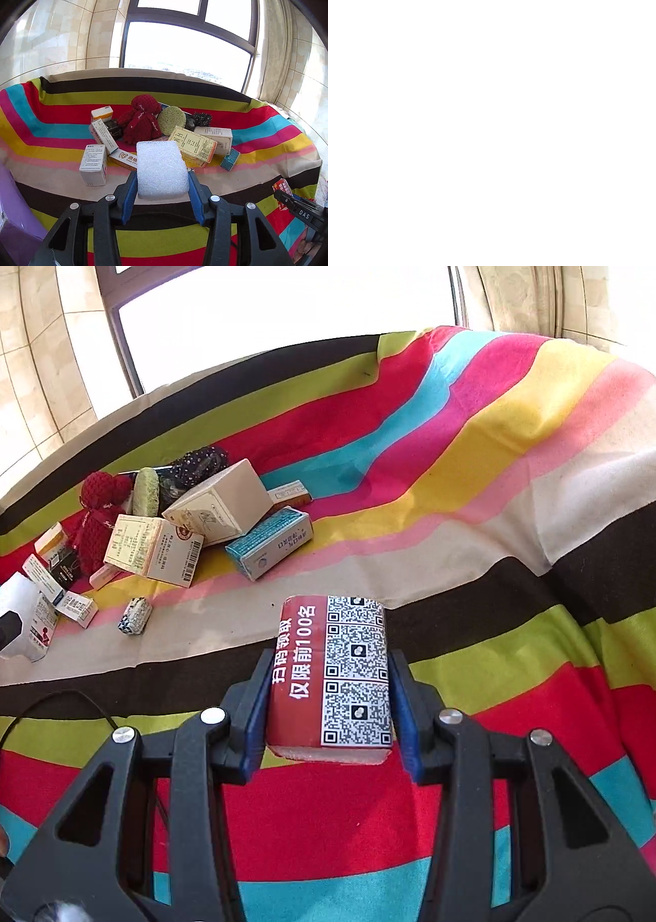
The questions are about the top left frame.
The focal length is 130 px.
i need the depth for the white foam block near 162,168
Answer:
119 mm
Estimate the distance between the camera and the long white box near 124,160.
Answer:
222 mm
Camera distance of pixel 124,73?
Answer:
311 mm
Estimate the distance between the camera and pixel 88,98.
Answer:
316 mm
